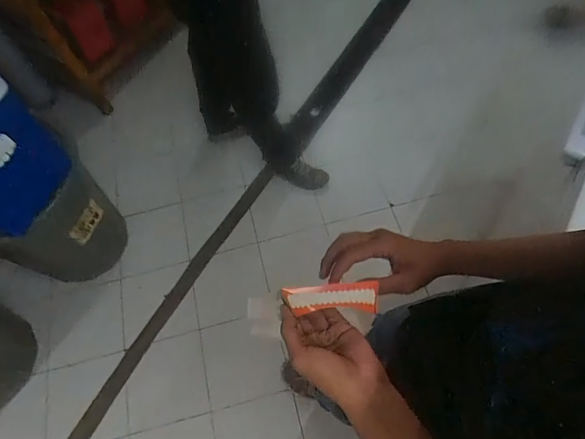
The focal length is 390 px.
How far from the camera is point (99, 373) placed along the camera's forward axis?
1.551 metres

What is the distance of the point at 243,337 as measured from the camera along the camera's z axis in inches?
61.60

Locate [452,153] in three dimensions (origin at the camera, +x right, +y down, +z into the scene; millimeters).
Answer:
(694, -284, 1713)

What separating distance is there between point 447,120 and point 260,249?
3.041 feet

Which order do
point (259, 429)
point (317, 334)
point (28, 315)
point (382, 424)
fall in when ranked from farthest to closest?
point (28, 315) → point (259, 429) → point (317, 334) → point (382, 424)

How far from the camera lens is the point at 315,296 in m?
0.416

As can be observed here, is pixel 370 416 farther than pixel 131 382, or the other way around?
pixel 131 382

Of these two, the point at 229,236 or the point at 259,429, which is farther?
the point at 229,236

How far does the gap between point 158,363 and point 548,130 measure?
1865 millimetres

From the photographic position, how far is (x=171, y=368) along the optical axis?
1.484 metres

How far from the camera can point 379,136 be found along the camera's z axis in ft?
5.565

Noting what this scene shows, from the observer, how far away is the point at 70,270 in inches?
63.14

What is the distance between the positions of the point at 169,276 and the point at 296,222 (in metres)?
0.593

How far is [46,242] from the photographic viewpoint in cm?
151.7

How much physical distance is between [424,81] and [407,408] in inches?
51.93

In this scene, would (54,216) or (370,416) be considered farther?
(54,216)

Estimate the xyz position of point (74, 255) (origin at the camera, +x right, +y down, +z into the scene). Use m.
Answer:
(-0.881, 0.147, 1.587)

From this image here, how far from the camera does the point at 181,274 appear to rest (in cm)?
169.3

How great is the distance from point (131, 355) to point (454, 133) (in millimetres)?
1600

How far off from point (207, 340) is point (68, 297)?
606 millimetres

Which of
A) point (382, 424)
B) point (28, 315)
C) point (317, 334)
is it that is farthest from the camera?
point (28, 315)

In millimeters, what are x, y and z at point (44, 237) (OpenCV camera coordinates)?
(-945, 69, 1500)

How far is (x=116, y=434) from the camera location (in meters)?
1.359
